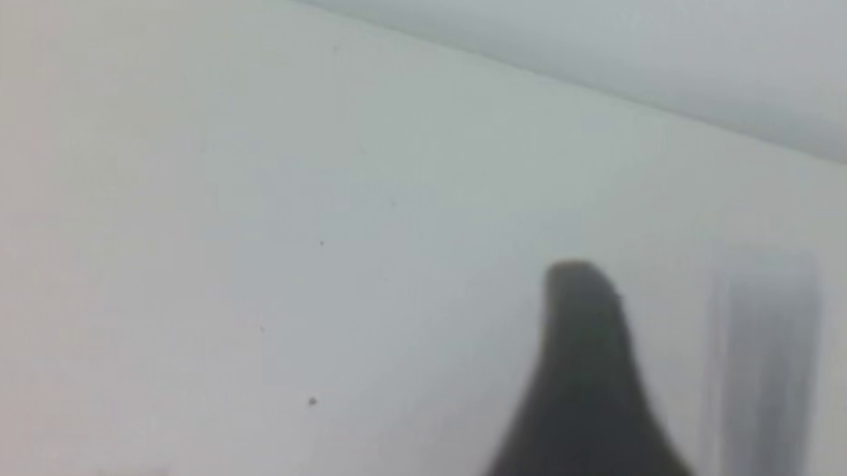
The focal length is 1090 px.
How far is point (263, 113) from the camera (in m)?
0.548
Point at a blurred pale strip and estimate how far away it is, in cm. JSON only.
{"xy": [762, 388], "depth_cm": 35.7}
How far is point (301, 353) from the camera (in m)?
0.394
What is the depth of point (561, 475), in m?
0.073
